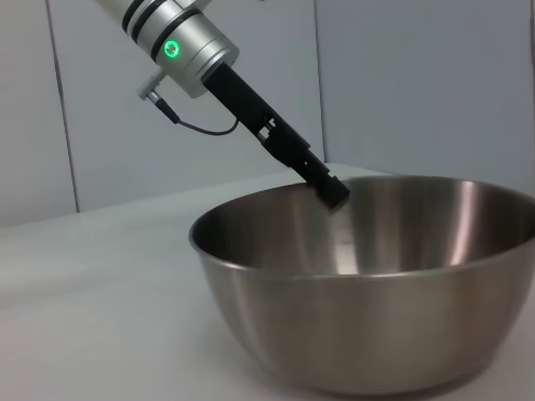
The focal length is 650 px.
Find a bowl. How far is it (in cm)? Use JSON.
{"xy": [391, 294], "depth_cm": 33.3}
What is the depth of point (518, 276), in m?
0.354
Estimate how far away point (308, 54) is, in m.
1.022
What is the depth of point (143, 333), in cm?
49.3
